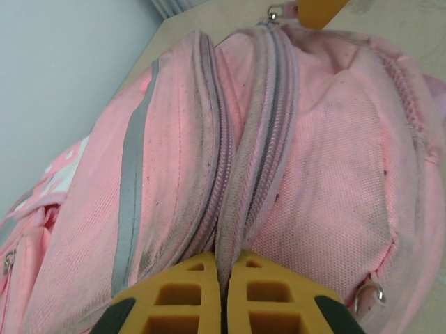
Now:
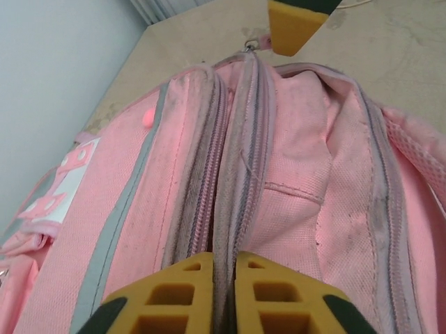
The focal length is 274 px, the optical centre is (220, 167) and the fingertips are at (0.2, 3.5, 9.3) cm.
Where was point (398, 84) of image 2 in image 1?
[434, 68]
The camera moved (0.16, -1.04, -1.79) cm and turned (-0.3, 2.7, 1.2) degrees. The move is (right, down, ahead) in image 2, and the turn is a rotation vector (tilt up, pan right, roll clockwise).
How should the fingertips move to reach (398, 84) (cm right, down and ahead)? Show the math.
In image 1: (434, 68)
Lens distortion: small
With the camera's turn undone = (434, 68) rotated by (0.3, -2.7, -1.2) degrees = (412, 66)
Disparity in y = 66 - 84 = -18 px
Pixels from centre = 66 - 167 = -101 px
Depth = (focal length * move down - pixels from centre * move ahead) / disparity = (274 * (-1.04) - (-101) * (-1.79)) / (-18) = (-284.96 - 180.79) / (-18) = -465.75 / (-18) = 25.9 cm
Right of the camera ~ 17.1 cm
Down from the camera ~ -7.9 cm
Offset = (right, down, depth) - fingertips = (17.1, -7.9, 25.9) - (0.2, 3.5, 9.3) = (16.9, -11.4, 16.6) cm
Would closing now pinch that exact spot? no
